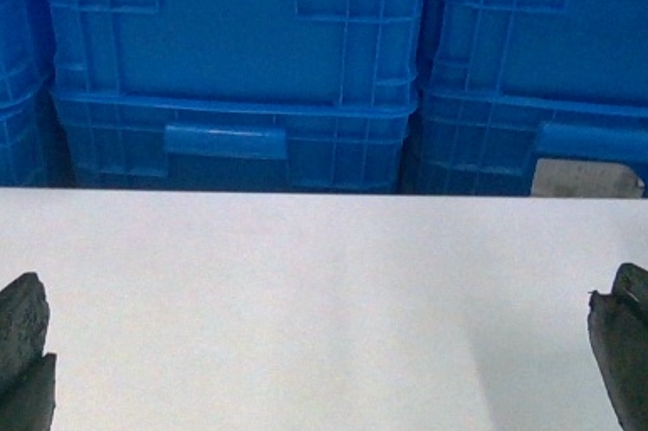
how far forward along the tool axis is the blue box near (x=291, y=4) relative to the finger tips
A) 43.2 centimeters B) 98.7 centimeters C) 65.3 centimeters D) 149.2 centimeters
A
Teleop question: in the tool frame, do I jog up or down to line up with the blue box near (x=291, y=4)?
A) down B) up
A
